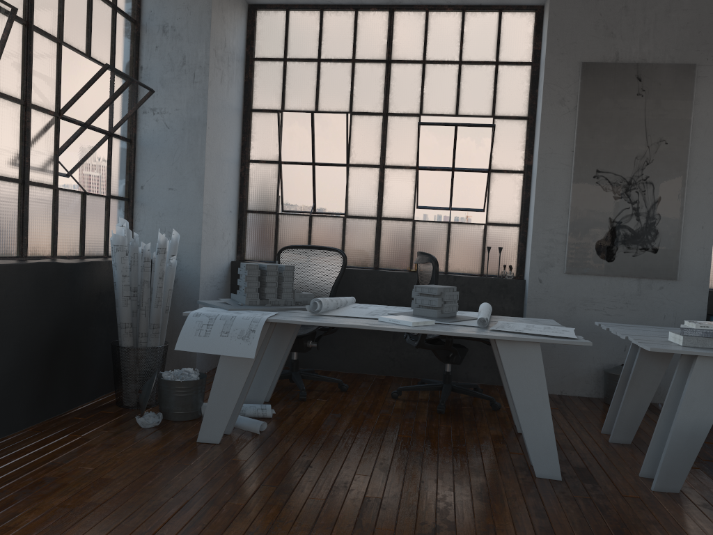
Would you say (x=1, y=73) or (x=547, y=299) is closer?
(x=1, y=73)

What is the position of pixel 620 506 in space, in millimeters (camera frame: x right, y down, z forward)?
(1180, 988, 2756)

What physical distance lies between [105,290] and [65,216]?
545 millimetres

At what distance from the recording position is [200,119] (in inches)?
186

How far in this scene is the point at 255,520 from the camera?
2.41 meters

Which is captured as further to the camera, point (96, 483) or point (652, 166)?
point (652, 166)

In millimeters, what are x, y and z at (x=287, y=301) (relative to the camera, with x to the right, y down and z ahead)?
(-417, 105, 3752)

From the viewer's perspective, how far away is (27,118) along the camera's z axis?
3.57 m

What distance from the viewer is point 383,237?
5417 millimetres

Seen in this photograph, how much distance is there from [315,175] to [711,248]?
3261 millimetres

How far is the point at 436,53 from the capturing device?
5.27 m

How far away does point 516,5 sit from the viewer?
513 centimetres

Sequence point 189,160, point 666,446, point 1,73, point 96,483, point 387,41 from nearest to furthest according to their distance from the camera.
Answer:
1. point 96,483
2. point 666,446
3. point 1,73
4. point 189,160
5. point 387,41

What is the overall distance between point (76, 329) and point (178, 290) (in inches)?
44.0

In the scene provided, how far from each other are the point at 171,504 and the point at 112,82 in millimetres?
2786

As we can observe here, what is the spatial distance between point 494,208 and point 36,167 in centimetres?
347

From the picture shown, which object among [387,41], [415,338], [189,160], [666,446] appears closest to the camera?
[666,446]

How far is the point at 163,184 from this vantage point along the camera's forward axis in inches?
188

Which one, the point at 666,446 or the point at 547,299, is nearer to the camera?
the point at 666,446

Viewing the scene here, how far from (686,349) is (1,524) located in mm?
2987

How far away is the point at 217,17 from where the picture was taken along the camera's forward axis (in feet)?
15.7

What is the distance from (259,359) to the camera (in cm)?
338

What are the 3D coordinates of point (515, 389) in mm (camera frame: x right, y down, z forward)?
(788, 517, 3057)
